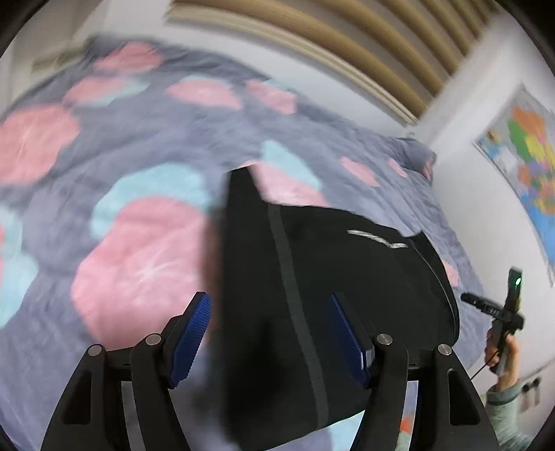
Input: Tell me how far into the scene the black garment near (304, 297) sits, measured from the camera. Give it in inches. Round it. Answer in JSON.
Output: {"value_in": 8}
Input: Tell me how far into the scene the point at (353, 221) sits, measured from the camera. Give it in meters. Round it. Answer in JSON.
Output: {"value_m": 0.32}
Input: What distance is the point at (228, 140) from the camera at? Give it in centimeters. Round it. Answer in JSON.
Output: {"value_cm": 45}
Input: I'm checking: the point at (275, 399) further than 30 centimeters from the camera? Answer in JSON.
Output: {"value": false}
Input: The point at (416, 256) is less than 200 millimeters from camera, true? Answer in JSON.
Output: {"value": false}
